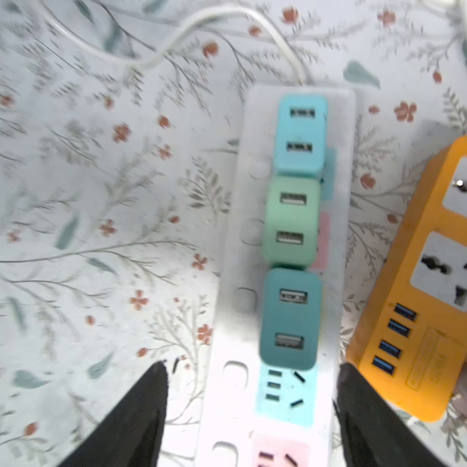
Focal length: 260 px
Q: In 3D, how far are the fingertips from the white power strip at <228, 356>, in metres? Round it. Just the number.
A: 0.07
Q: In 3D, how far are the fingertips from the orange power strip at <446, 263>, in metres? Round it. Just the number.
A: 0.13
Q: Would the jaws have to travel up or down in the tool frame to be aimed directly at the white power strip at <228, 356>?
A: down
